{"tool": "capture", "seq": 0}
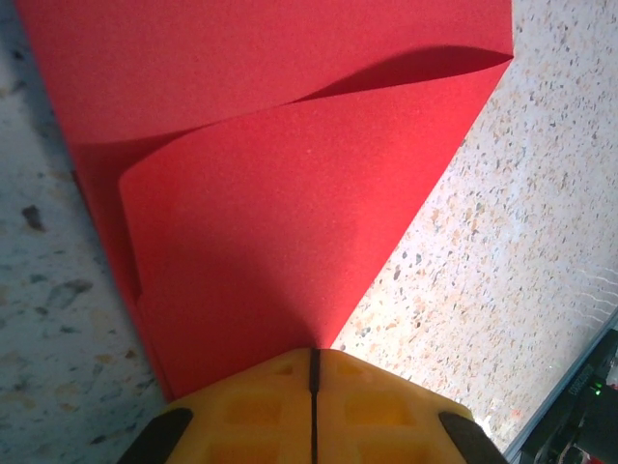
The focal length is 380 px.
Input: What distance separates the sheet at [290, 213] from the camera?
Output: 7.3 cm
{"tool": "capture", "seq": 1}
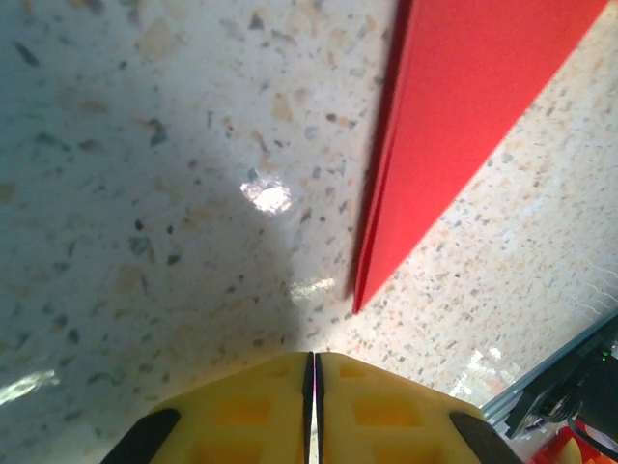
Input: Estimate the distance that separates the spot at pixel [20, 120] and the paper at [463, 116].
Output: 8.2 cm
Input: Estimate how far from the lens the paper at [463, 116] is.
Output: 8.6 cm
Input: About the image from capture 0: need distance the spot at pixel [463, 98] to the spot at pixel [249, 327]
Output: 7.8 cm
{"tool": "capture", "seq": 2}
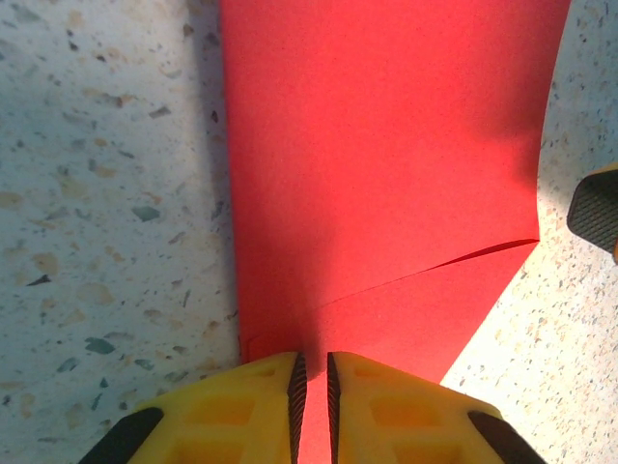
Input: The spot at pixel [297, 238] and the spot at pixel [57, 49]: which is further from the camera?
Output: the spot at pixel [297, 238]
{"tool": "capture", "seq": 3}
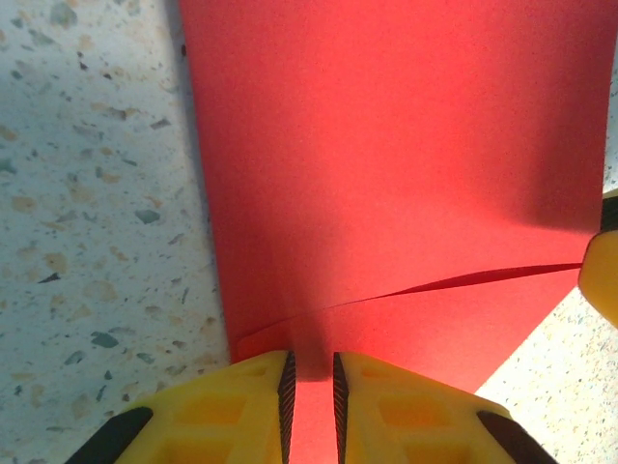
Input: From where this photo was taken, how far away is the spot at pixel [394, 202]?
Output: 9.7 cm
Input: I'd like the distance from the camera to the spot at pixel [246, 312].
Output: 8.6 cm
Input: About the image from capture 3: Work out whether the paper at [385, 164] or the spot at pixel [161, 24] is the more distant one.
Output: the paper at [385, 164]
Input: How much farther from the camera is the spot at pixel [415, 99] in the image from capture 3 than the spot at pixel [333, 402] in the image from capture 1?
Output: 2.7 cm
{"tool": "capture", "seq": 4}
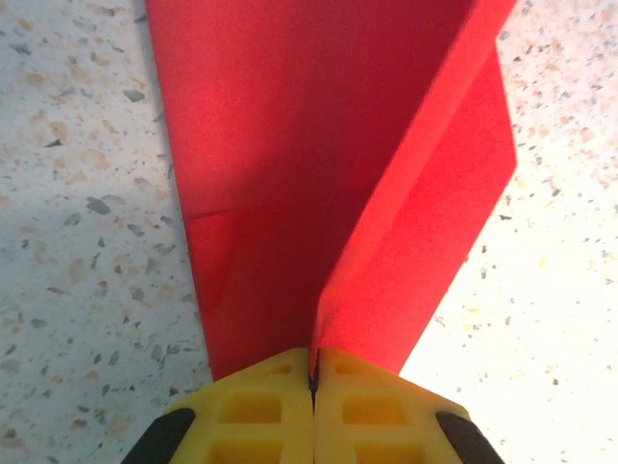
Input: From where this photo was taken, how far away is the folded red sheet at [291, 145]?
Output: 9.3 cm
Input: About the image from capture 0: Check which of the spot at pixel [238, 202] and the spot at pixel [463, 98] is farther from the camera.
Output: the spot at pixel [463, 98]
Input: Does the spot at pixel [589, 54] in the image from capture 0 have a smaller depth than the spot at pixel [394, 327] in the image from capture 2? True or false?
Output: false
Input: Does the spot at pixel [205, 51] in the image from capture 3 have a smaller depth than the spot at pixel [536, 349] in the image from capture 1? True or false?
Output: true
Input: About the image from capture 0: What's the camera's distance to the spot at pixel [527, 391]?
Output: 24.7 cm
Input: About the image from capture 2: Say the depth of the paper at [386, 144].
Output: 8.7 cm
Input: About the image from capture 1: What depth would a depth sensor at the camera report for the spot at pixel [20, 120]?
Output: 4.3 cm
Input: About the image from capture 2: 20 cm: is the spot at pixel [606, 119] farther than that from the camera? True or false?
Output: false
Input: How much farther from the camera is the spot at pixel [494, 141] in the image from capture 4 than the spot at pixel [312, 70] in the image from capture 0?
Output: 4.3 cm
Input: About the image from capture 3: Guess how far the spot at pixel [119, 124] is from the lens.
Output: 6.7 cm
